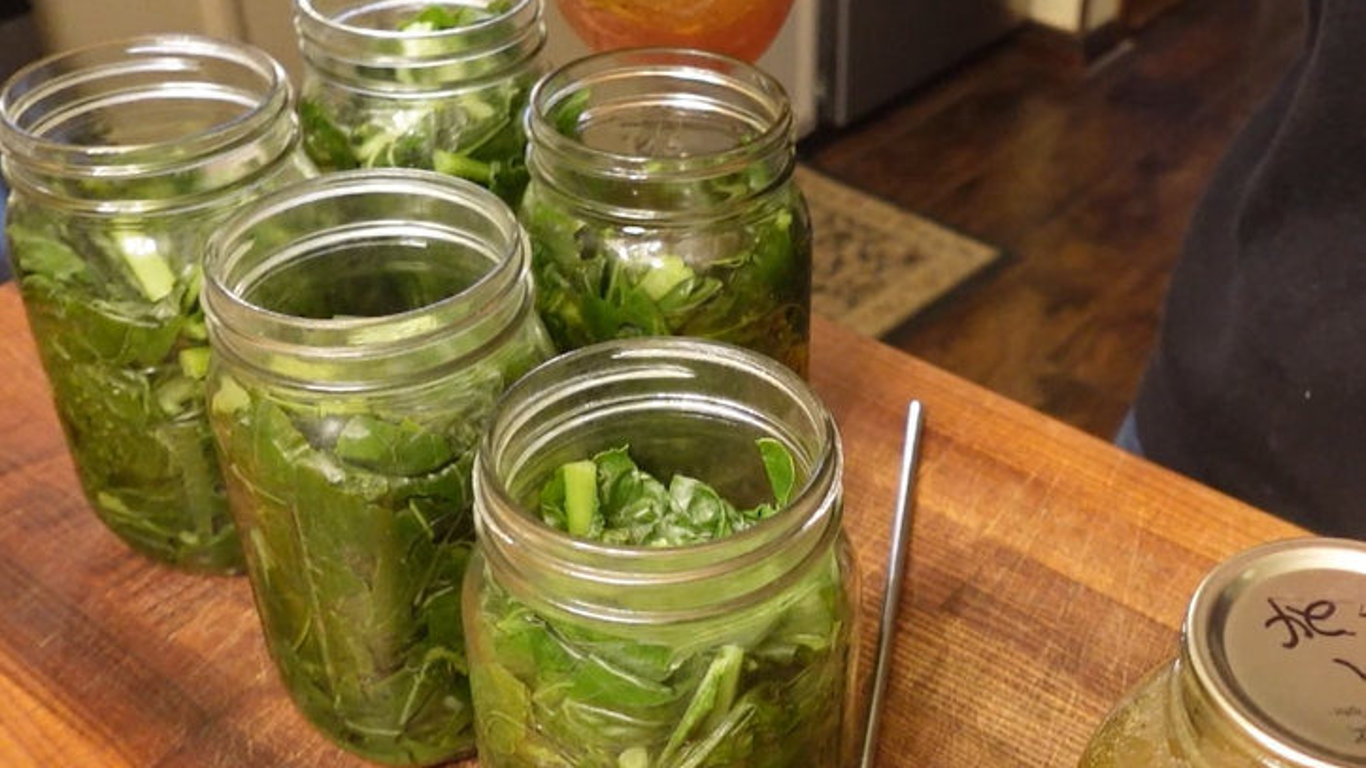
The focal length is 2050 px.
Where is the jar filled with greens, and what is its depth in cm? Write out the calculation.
Position in the image: (136, 259)
Opposite edges: (136, 40), (140, 550)
Apparent size = √((140 - 136)² + (550 - 40)²) = 510 px
Real size ≈ 14.3 cm
Depth = focal length × real size / apparent size = 2050 × 14.3 / 510 = 57.5 cm
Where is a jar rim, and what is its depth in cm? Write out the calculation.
Position in the image: (655, 563)
Opposite edges: (478, 453), (840, 495)
Apparent size = √((840 - 478)² + (495 - 453)²) = 364 px
Real size ≈ 8.7 cm
Depth = focal length × real size / apparent size = 2050 × 8.7 / 364 = 49.0 cm
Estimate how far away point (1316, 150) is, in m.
0.65
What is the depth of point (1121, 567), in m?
0.58
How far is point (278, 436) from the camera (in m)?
0.52
